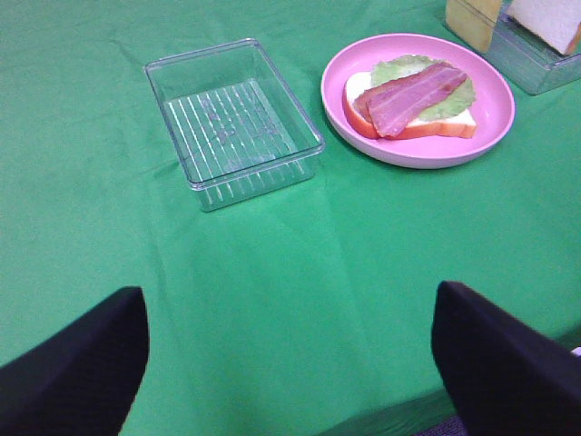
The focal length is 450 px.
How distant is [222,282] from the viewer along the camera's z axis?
38.7cm

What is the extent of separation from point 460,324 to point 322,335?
268 millimetres

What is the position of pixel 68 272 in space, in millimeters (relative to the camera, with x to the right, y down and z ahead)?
(-190, 65, 390)

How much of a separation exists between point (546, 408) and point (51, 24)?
70.9 centimetres

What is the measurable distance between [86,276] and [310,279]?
0.634ft

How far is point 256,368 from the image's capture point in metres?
0.344

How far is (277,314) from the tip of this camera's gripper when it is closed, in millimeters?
257

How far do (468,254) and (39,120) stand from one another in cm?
47.2

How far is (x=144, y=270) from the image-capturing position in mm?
393

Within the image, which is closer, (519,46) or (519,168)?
(519,168)

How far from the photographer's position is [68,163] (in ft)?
1.527

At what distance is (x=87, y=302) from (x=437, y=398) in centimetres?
29.0

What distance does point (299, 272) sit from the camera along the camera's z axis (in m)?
0.393

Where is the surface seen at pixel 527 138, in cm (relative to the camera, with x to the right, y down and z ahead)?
(26.4, -6.6, 49.8)

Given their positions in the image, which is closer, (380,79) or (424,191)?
(424,191)

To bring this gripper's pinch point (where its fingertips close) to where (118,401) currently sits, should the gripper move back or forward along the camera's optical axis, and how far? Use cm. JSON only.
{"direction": "back", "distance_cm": 1.9}

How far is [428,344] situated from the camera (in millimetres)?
357

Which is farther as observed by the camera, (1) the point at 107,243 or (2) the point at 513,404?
(1) the point at 107,243

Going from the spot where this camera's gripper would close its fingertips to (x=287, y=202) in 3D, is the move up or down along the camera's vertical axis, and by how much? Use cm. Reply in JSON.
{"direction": "up", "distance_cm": 2.8}

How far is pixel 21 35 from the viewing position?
0.600 meters

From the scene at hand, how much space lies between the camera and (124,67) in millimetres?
563

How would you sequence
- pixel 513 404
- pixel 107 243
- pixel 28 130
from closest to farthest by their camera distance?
pixel 513 404
pixel 107 243
pixel 28 130

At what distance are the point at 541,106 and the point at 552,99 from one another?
0.022 m

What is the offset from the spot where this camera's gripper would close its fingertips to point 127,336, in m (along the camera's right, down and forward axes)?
(-0.038, 0.001, -0.015)

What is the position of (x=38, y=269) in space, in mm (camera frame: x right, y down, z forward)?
(-217, 62, 392)

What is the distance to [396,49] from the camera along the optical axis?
561 millimetres

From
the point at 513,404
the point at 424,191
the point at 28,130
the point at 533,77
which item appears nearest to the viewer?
the point at 513,404
